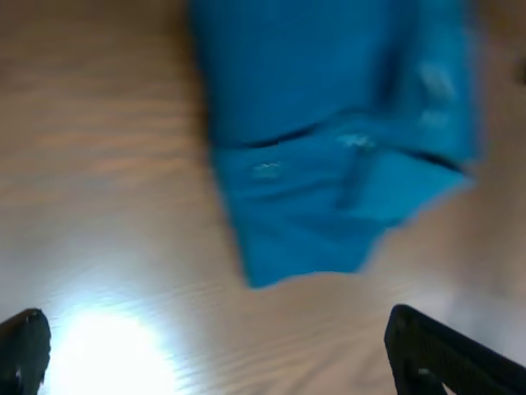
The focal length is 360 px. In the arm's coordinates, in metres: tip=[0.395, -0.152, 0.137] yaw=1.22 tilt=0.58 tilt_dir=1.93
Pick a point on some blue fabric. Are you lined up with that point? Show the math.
Blue fabric: pixel (338, 80)
Where the gripper would land: (107, 230)
Offset right in the image ≈ 0.149 m
Offset up in the image ≈ 0.101 m
Image right, in the arm's axes = (cos(yaw), sin(yaw)) = (cos(1.22), sin(1.22)) = (0.344, 0.939)
Image up, in the arm's axes = (-sin(yaw), cos(yaw)) = (-0.939, 0.344)
Move = offset right · image right + offset up · image up = 0.149 · (0.344, 0.939) + 0.101 · (-0.939, 0.344) = (-0.044, 0.175) m
Goal = tip + move = (0.395, -0.152) + (-0.044, 0.175) = (0.351, 0.023) m
Length of the move = √((-0.044)² + 0.175²) = 0.180 m
Lined up (within 0.02 m)? 0.180 ≥ 0.02, so no
